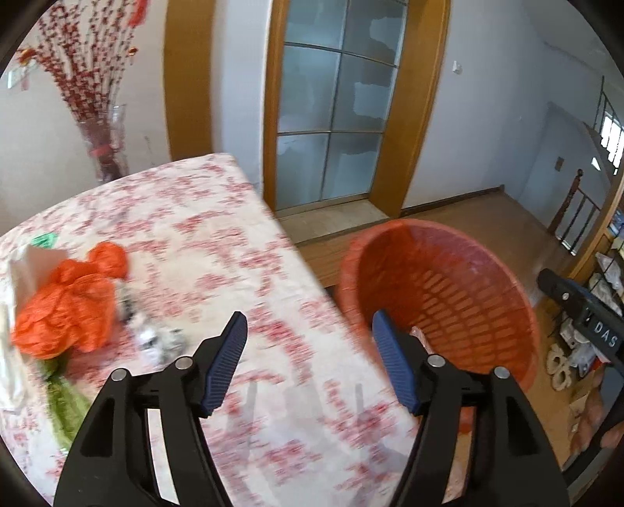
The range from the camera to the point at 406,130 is 1318 mm.
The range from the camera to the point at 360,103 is 1264 mm.
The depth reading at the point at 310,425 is 126 mm.
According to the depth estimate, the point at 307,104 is 1132 mm from the camera.
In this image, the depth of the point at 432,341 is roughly 412 mm.
